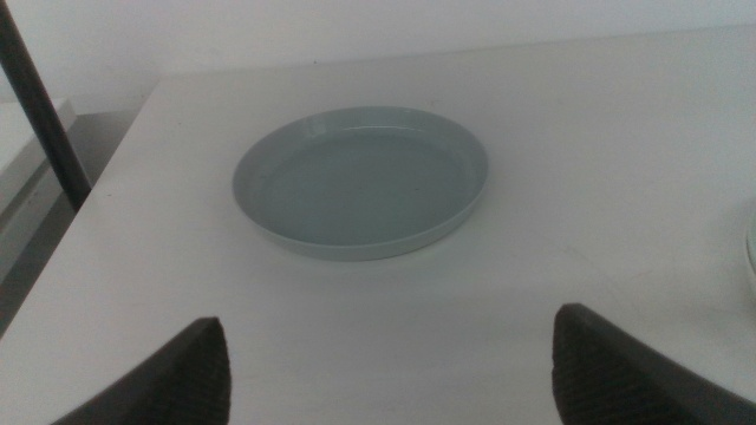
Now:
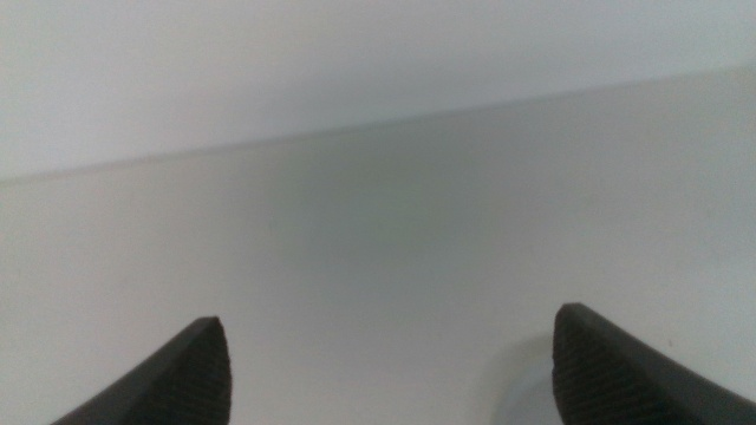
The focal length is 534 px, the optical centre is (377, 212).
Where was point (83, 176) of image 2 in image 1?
[251, 70]
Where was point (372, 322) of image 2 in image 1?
[557, 164]
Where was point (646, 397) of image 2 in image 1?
on the gripper
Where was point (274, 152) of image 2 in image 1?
[438, 56]
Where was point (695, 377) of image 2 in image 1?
on the gripper
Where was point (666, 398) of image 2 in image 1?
on the gripper
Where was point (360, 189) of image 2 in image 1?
[535, 76]
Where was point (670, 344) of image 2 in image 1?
out of view
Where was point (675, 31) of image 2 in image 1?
out of view
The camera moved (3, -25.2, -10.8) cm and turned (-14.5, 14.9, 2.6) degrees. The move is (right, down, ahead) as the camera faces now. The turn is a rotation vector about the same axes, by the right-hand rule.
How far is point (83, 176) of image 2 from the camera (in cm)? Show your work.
Match in image 1: (251, 70)
Lens distortion: small
Corrected for the turn = (251, 70) rotated by (14.5, -14.9, -2.6) degrees = (53, -105)
Disparity in y = -105 - 176 = -281 px
Pixels from centre = -105 - 212 = -317 px
Depth = (focal length × move down - pixels from centre × move ahead) / disparity = (534 × (-25.2) - (-317) × (-10.8)) / (-281) = (-13456.8 - 3423.6) / (-281) = -16880.4 / (-281) = 60.1 cm
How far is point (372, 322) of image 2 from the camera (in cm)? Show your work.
Match in image 1: (557, 164)
Lens distortion: small
Corrected for the turn = (557, 164) rotated by (14.5, -14.9, -2.6) degrees = (412, 22)
Disparity in y = 22 - 322 = -300 px
Pixels from centre = 22 - 212 = -190 px
Depth = (focal length × move down - pixels from centre × move ahead) / disparity = (534 × (-25.2) - (-190) × (-10.8)) / (-300) = (-13456.8 - 2052) / (-300) = -15508.8 / (-300) = 51.7 cm
